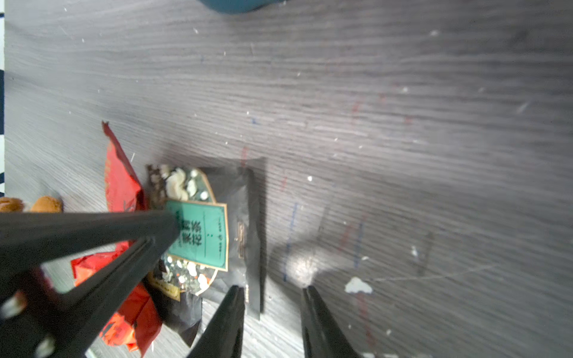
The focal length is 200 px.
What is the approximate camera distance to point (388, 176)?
8.0cm

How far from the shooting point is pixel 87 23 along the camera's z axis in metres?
0.187

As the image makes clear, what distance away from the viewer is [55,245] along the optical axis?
7.6cm

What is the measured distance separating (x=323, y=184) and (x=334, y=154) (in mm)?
14

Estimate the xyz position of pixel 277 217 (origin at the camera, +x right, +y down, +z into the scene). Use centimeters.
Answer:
(-0.1, 1.8, 10.5)

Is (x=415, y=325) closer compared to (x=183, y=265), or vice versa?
(x=415, y=325)

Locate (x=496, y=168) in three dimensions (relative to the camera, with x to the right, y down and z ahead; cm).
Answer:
(7.2, -0.4, 6.6)

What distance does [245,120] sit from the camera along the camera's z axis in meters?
0.110

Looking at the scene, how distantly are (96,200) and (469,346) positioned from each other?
279mm

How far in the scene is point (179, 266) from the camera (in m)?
0.131

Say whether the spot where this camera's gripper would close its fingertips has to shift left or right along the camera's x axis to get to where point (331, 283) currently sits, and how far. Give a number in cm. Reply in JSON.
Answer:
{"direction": "right", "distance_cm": 2.4}

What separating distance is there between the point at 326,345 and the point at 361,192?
5.3cm

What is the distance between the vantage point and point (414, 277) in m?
0.078

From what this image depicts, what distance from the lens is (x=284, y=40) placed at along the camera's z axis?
9.7 cm

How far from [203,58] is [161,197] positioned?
0.087 meters

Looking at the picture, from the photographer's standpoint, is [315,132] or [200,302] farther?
[200,302]

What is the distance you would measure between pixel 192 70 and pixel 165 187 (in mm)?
72

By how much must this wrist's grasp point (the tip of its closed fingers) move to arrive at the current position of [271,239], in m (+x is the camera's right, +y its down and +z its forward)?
(-0.004, -0.021, 0.012)

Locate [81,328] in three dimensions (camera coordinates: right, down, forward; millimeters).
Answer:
(-84, 59, 85)

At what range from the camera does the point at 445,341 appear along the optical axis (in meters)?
0.074

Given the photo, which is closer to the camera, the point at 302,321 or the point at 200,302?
the point at 302,321

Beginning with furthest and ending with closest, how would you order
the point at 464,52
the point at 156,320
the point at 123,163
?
the point at 156,320 > the point at 123,163 > the point at 464,52

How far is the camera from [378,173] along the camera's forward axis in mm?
82

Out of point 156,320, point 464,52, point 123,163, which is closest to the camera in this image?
point 464,52

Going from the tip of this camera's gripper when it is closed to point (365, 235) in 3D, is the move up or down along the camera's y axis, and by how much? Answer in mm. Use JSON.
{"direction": "up", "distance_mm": 29}

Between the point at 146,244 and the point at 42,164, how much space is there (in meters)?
0.299

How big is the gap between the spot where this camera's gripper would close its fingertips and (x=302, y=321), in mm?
16
